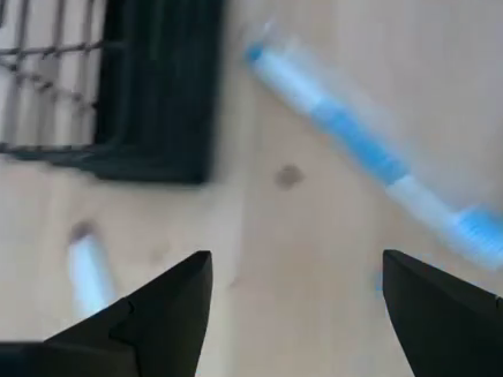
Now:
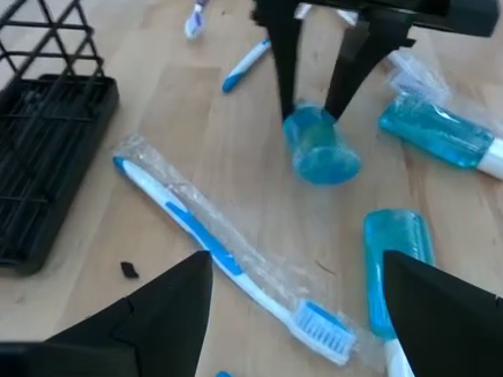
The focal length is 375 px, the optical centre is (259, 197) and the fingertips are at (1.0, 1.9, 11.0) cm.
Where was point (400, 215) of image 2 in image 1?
out of view
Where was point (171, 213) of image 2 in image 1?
[318, 120]
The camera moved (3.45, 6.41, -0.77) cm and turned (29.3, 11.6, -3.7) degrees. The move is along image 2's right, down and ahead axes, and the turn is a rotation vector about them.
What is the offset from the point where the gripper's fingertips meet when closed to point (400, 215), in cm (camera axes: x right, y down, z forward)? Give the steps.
Same point in image 1: out of view, so can't triangulate
Depth ≈ 20.2 cm
Right of the camera = (x - centre x) * depth / focal length = (400 - 259) * 20.2 / 375 = 7.6 cm
Down from the camera = (y - centre y) * depth / focal length = (215 - 197) * 20.2 / 375 = 1.0 cm
From the fingertips = (right, down, depth) - fingertips = (7.6, 1.0, 20.2) - (1.0, 1.9, 11.0) = (6.6, -0.9, 9.2) cm
Between the fingers? no
